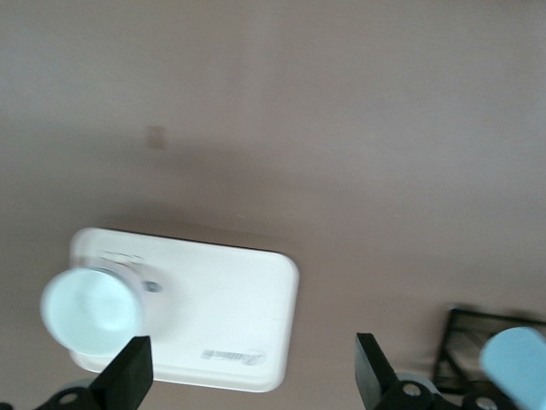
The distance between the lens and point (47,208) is 18.4 inches.
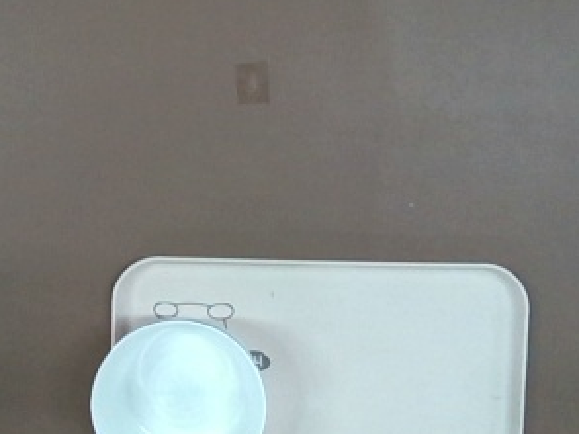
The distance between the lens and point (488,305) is 22.7 inches.
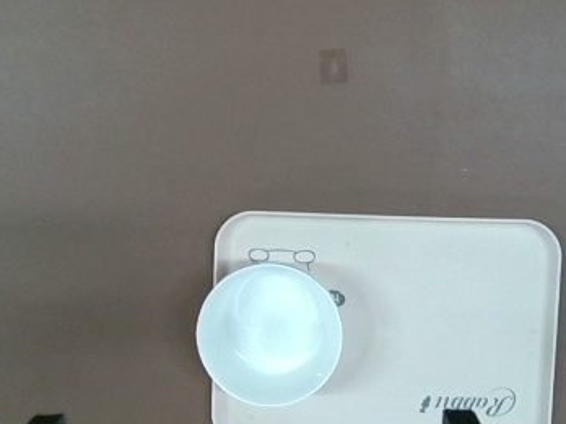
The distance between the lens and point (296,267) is 22.3 inches.
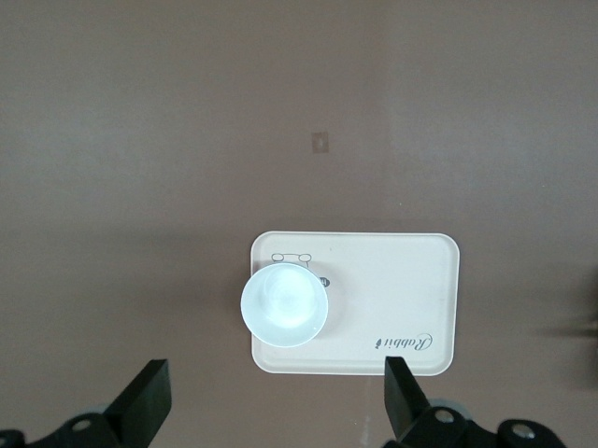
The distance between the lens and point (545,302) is 21.3 inches.
